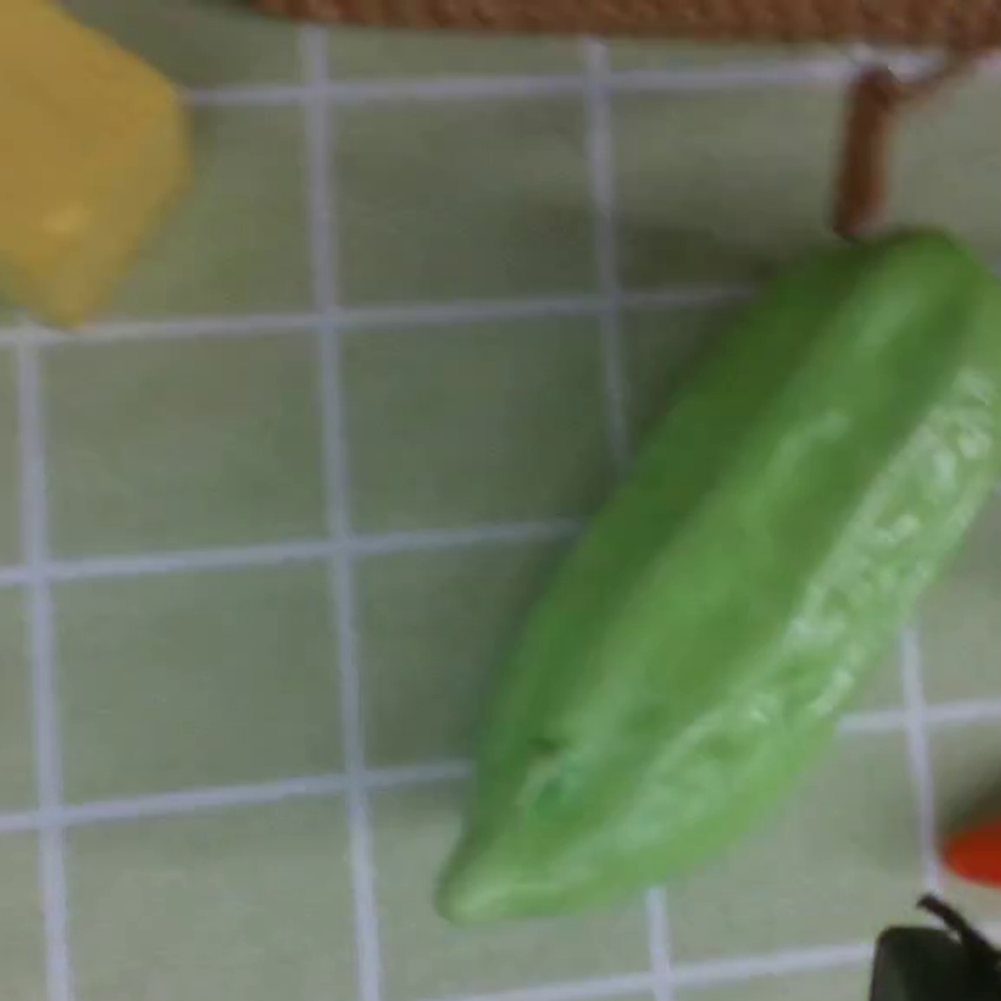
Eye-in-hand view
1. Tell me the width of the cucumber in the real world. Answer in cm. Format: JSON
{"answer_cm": 4.6}
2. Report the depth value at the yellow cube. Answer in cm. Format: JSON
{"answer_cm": 22.2}
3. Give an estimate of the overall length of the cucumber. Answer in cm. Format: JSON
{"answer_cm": 11.8}
